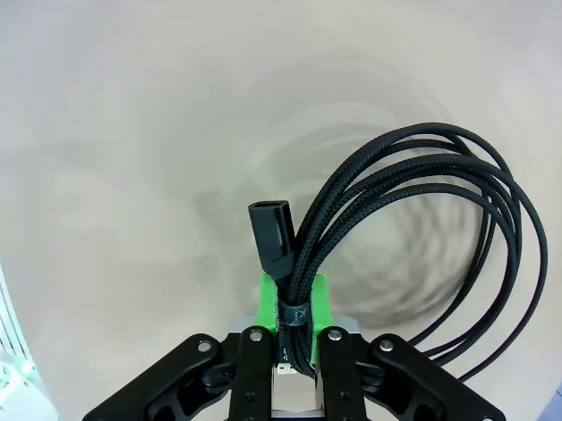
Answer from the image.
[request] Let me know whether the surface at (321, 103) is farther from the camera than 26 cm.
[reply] no
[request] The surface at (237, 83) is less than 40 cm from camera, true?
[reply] yes
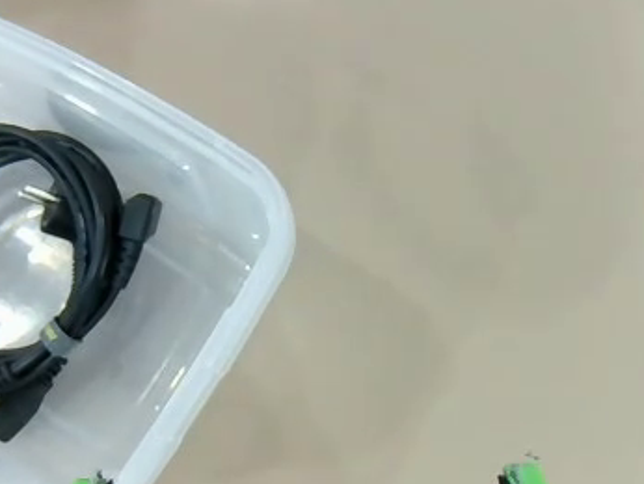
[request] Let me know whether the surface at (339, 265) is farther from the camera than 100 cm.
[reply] no
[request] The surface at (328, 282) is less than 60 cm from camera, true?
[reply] yes
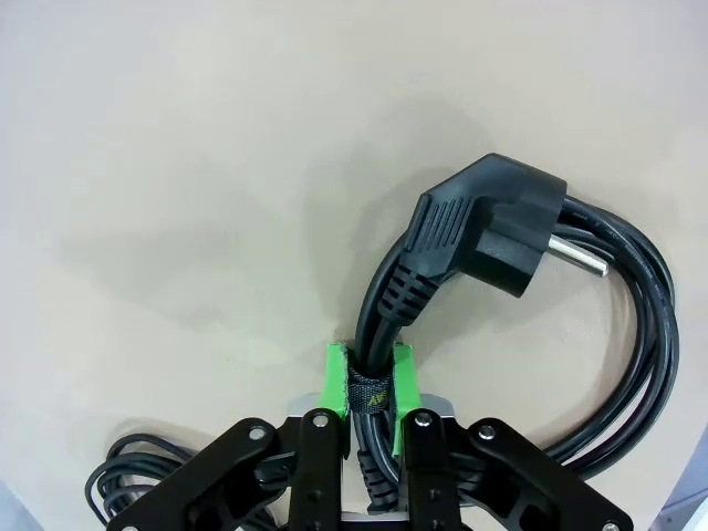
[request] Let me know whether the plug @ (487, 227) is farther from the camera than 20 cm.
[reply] no
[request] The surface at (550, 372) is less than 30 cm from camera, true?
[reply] yes
